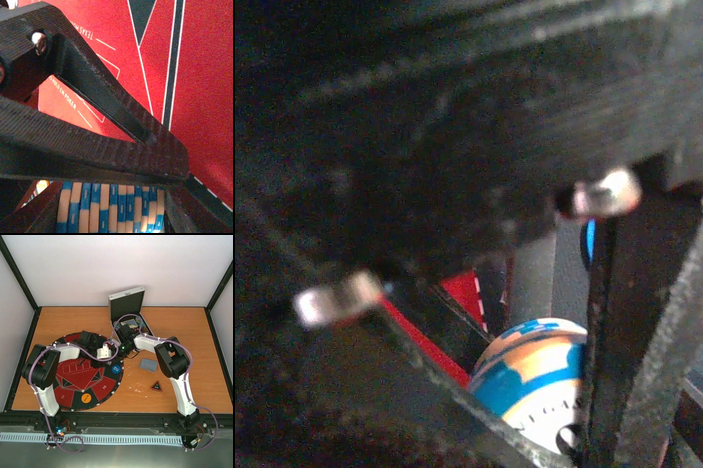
distance camera the blue-and-cream chip at (535, 375)
Report lengths in m. Number only. 0.064
how far is the blue-and-cream chip at (535, 375) off the gripper centerline, left or right (m)? Number only. Count right as positive. 0.002
